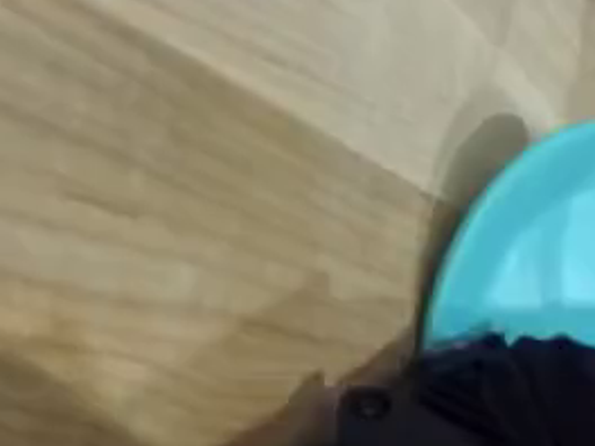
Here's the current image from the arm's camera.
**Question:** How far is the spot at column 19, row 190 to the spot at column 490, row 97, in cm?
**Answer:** Approximately 14.7 cm.

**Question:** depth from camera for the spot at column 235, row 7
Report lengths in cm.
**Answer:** Approximately 13.2 cm.

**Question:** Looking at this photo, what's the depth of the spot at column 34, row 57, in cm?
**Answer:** Approximately 10.2 cm.

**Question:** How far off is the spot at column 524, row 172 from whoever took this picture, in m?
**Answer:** Approximately 0.198 m.

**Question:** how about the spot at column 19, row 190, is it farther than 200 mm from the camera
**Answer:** No.

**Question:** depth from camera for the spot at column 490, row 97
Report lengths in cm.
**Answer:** Approximately 21.7 cm.

